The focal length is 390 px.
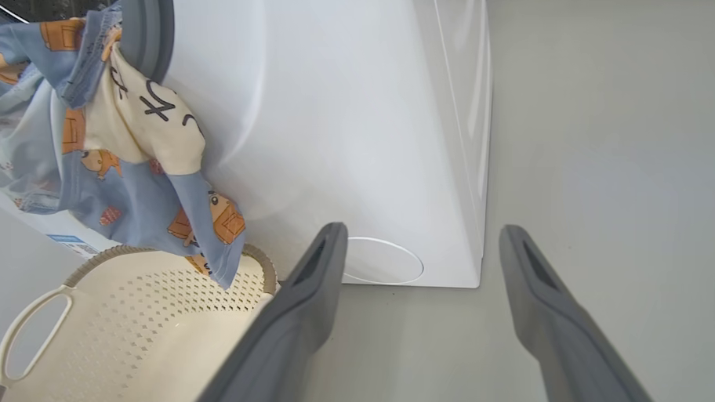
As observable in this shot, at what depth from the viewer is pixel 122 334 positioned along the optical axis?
539 millimetres

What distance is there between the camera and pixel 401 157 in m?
0.27

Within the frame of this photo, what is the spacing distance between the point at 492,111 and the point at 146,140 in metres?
0.49

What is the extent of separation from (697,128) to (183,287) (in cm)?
70.5

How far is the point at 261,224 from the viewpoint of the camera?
1.311 ft

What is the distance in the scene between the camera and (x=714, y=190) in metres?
0.39

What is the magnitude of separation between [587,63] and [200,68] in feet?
1.96

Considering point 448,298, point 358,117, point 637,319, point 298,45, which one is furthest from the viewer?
point 448,298

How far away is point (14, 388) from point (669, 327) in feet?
2.16

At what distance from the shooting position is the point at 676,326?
0.34 m

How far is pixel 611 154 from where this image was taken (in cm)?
46.7

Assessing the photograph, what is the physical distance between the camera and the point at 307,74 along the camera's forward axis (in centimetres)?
23.0

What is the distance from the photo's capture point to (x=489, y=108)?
548mm

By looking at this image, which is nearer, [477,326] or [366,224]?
[366,224]

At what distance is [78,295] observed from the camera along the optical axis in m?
0.50

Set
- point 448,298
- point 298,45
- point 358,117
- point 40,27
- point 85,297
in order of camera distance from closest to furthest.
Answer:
point 298,45 → point 358,117 → point 40,27 → point 448,298 → point 85,297

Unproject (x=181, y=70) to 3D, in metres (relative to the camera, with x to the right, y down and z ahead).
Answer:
(-0.125, -0.093, 0.284)

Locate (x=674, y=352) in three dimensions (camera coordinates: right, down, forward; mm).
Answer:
(297, 144, 326)

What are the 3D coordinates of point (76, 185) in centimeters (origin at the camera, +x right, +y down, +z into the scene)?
(-21.8, -1.3, 32.4)

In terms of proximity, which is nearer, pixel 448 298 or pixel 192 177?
pixel 192 177

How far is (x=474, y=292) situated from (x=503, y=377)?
0.09 metres

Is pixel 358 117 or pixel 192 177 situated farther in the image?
pixel 192 177
